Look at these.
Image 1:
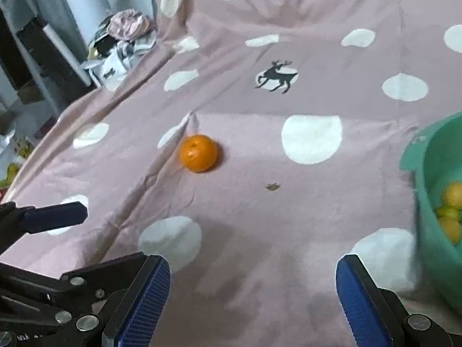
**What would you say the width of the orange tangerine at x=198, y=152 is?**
~4.4cm

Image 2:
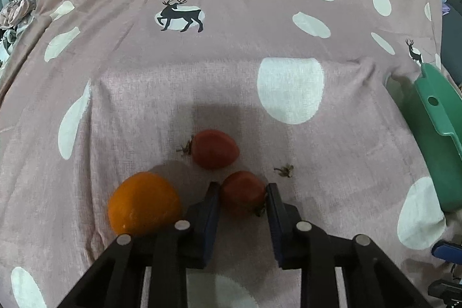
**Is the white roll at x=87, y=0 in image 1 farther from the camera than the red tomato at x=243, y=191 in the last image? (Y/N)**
Y

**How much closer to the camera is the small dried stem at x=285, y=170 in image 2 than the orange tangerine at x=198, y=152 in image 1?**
20.7cm

